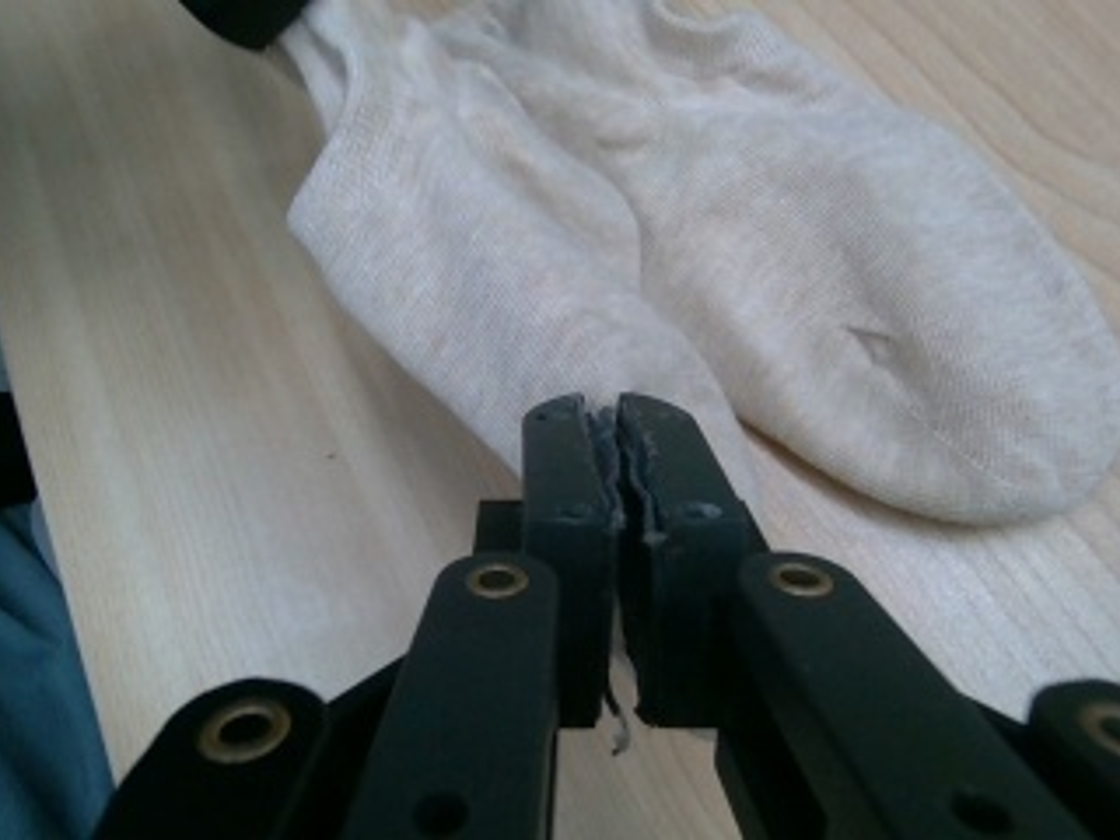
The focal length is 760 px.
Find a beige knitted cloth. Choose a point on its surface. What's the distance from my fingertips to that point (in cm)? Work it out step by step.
Where the fingertips would meet: pixel (601, 463), depth ≈ 11.2 cm
Beige knitted cloth: pixel (617, 208), depth ≈ 17.5 cm
Forward = object depth − fingertip depth = 17.5 − 11.2 = 6.3 cm
Right of the fingertips ≈ 0.9 cm
Down from the fingertips ≈ -5.5 cm
Distance = √(forward² + right² + down²) = √(6.3² + 0.9² + (-5.5)²) = 8.4 cm
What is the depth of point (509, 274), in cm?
13.6
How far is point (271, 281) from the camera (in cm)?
20.5
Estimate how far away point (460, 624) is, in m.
0.064
